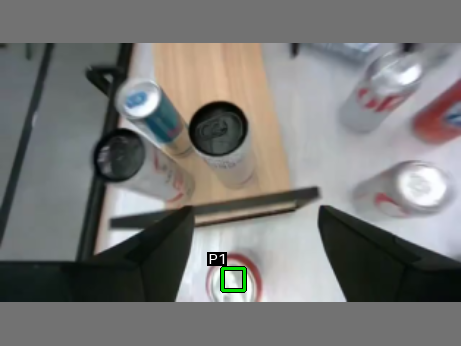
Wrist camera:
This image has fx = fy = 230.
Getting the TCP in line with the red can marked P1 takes 0.9 cm to the left and 13.0 cm down.
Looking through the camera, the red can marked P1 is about 24.3 cm away.
